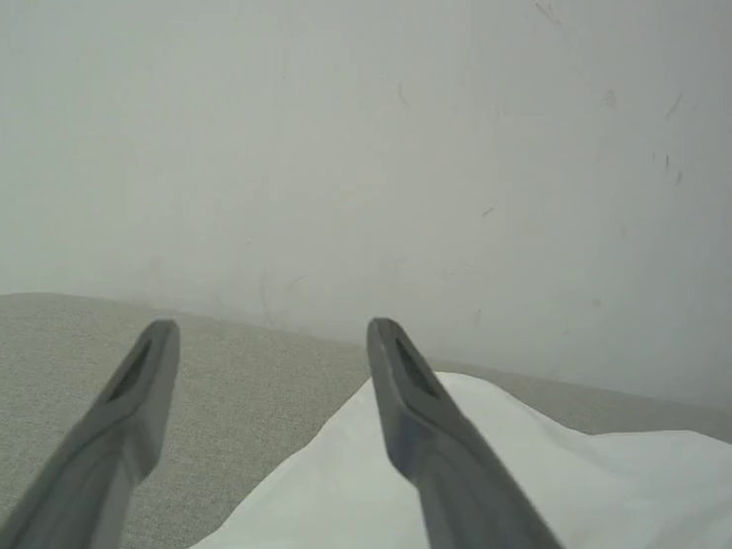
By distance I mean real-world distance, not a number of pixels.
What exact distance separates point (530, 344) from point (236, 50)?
19.17 inches

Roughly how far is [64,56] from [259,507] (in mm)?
506

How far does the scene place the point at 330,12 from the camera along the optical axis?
470 mm

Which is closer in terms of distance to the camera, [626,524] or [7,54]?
[626,524]

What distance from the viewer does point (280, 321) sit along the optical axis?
0.623 meters

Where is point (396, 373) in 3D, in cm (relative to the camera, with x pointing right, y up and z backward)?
(0.5, -1.7, -8.7)

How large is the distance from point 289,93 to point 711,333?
57.1 cm

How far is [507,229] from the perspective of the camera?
57.2cm

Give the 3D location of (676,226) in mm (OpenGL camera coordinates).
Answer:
(335, 53, -574)

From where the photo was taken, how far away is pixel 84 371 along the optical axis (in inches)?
13.55

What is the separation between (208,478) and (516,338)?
45.3cm

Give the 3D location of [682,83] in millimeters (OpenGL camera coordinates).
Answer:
(306, 187, -507)

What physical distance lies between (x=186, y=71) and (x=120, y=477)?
514 mm

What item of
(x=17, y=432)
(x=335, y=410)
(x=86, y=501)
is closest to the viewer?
(x=86, y=501)

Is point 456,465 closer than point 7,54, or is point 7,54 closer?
point 456,465

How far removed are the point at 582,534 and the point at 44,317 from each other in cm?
44.8

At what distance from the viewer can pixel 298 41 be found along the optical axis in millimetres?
481

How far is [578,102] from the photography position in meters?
0.513

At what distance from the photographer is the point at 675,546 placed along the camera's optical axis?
287 mm

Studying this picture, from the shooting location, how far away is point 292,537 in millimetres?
251

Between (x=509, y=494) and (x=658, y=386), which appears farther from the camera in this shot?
(x=658, y=386)

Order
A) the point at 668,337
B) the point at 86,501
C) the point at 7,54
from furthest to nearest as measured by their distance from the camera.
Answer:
the point at 668,337
the point at 7,54
the point at 86,501

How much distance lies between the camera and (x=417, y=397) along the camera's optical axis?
0.081 m
